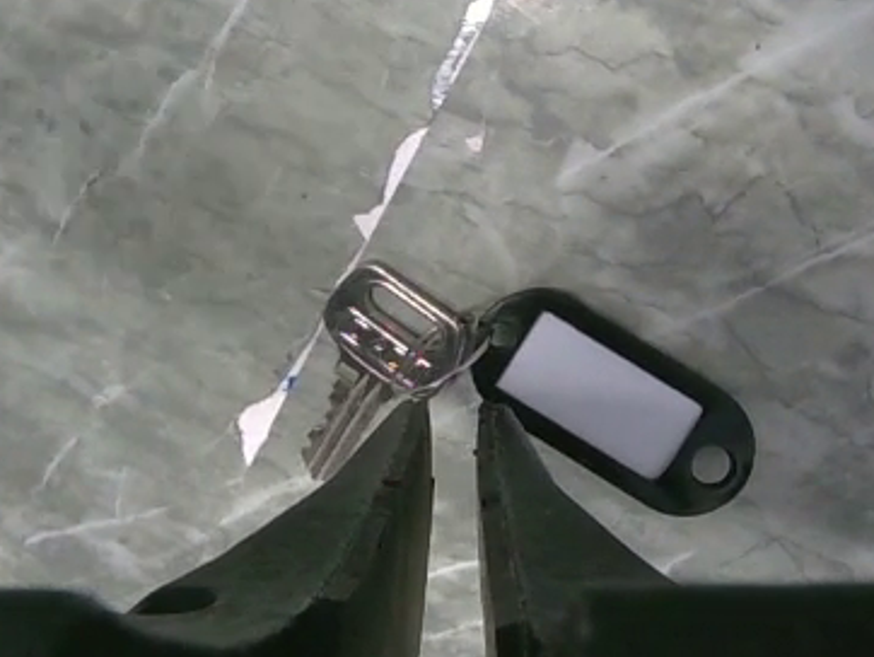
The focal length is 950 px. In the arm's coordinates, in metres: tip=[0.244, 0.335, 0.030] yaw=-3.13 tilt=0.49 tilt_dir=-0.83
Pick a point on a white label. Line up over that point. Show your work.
White label: pixel (621, 402)
Going straight down, the gripper lands at: (481, 377)
Offset right in the picture: about 0.024 m
Offset up in the picture: about 0.000 m
Picture right, in the arm's axes = (cos(yaw), sin(yaw)) = (cos(-3.13), sin(-3.13)) = (-1.000, -0.012)
Picture up, in the arm's axes = (-sin(yaw), cos(yaw)) = (0.012, -1.000)
Move = offset right * picture right + offset up * picture up = 0.024 * (-1.000, -0.012) + 0.000 * (0.012, -1.000) = (-0.024, 0.000) m
Goal = tip + move = (0.244, 0.335) + (-0.024, 0.000) = (0.220, 0.335) m
Length of the move = sqrt((-0.024)^2 + 0.000^2) = 0.024 m
Lined up to begin with (within 0.02 m)? 0.024 >= 0.02, so no
